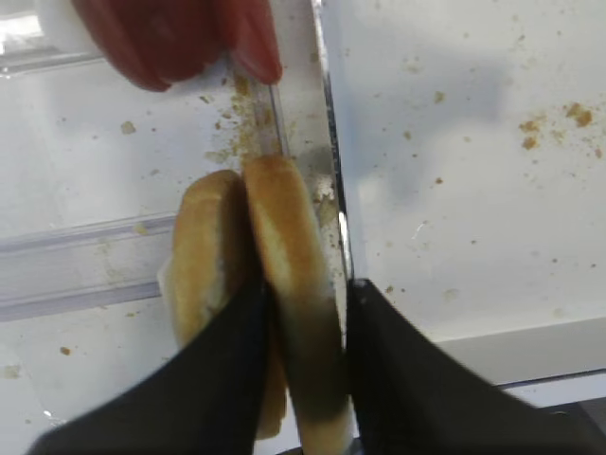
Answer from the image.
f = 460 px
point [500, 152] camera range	19.5 cm
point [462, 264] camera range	21.0 cm
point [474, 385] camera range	7.0 cm
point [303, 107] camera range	18.9 cm
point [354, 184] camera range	19.6 cm
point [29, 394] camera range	22.4 cm
